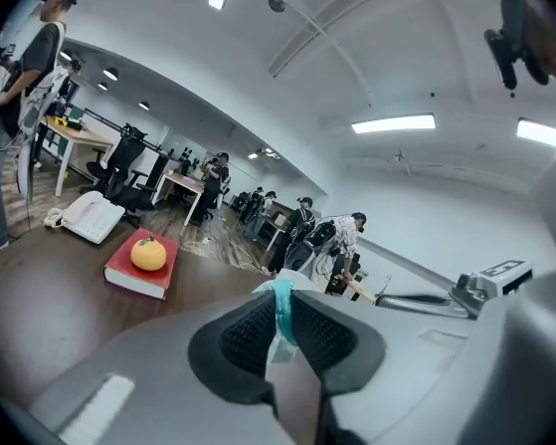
dist the spot at pixel [253, 86] to the spot at pixel [234, 235] (m): 3.4
dist the spot at pixel [231, 206] to the spot at pixel [387, 188] (m): 5.0
dist the spot at pixel [388, 99] to the spot at pixel [262, 138] (m): 2.2
the spot at pixel [388, 99] distance from lens (m): 1.5
viewer distance to the spot at pixel [387, 188] (m): 2.7
the spot at pixel [253, 86] z distance from camera (m): 2.2
the spot at pixel [328, 143] depth value (m): 3.2
measured depth of the spot at pixel [231, 206] (m): 5.5
